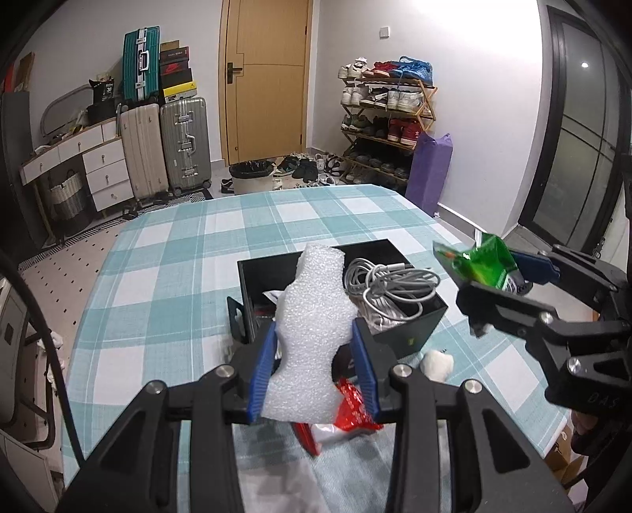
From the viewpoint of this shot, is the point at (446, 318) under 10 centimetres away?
nope
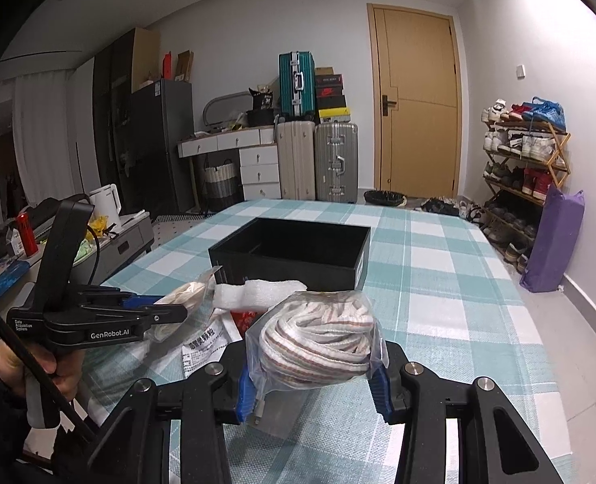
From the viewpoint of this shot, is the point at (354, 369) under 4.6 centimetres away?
nope
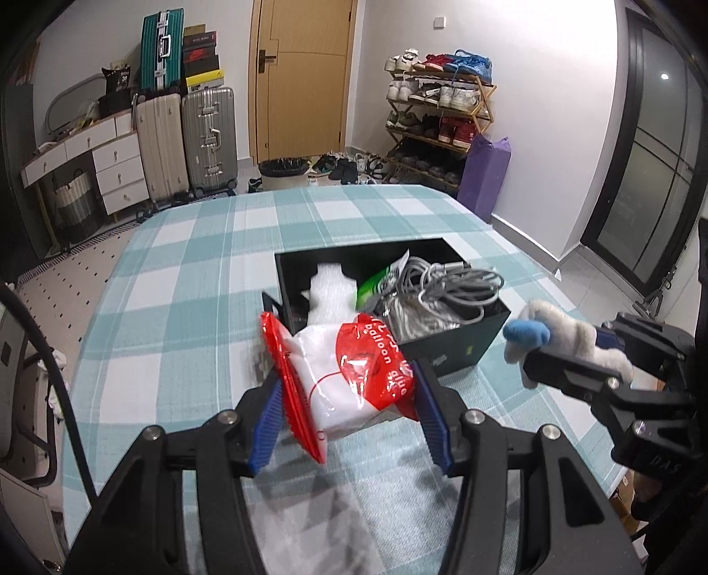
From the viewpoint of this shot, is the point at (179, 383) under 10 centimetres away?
nope
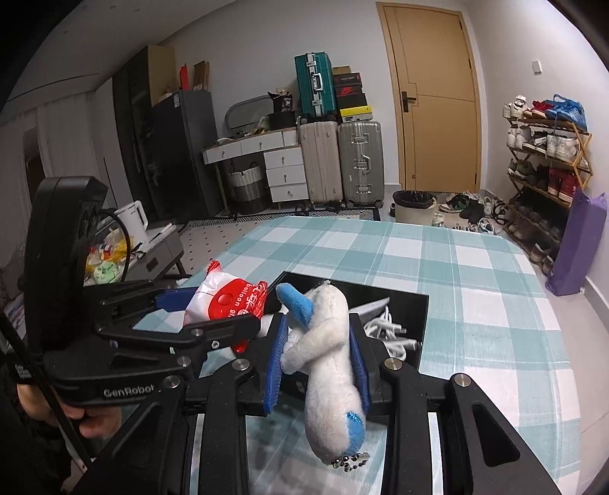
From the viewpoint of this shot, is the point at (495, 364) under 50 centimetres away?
yep
